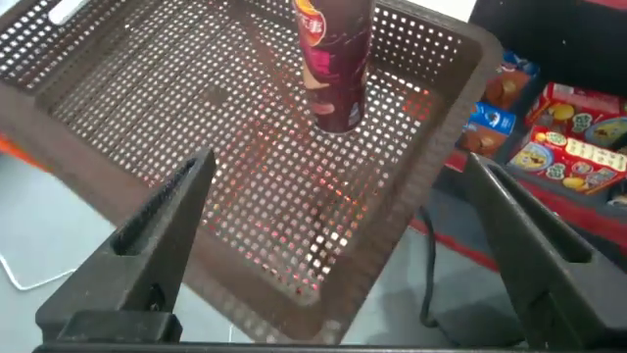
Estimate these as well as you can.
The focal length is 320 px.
[request] What's the camera's distance to pixel (433, 107)?
[reply] 38.9 cm
[request] What's the camera's distance to the can near (333, 59)?
[reply] 27.1 cm
[request] What's the camera's distance to pixel (410, 188)?
[reply] 28.4 cm
[request] What's the camera's distance to pixel (268, 130)?
[reply] 39.4 cm
[request] What's the camera's distance to pixel (104, 109)?
[reply] 41.8 cm
